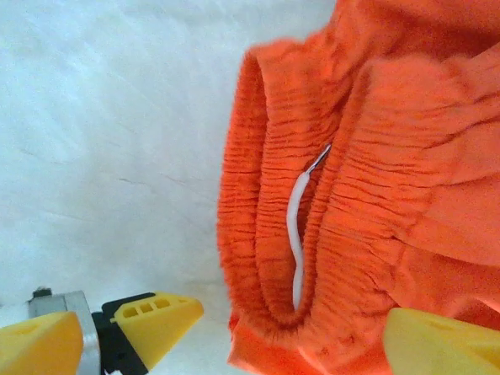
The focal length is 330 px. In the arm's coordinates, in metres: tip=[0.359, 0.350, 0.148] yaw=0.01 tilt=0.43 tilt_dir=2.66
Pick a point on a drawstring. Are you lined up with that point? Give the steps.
Drawstring: at (300, 184)
Going straight down, the gripper lands at: (297, 223)
Error right in the image ≈ 0.001 m
Error up in the image ≈ 0.021 m
Image right, in the arm's axes = (cos(yaw), sin(yaw)) = (cos(0.01), sin(0.01)) = (1.000, 0.010)
Image up, in the arm's axes = (-sin(yaw), cos(yaw)) = (-0.010, 1.000)
Move = error right * image right + error up * image up = 0.001 * (1.000, 0.010) + 0.021 * (-0.010, 1.000) = (0.001, 0.021) m
New position = tip + move = (0.359, 0.350) + (0.001, 0.021) = (0.360, 0.371) m
Distance to move = sqrt(0.001^2 + 0.021^2) = 0.021 m
Lined up (within 0.02 m)? 0.021 >= 0.02, so no
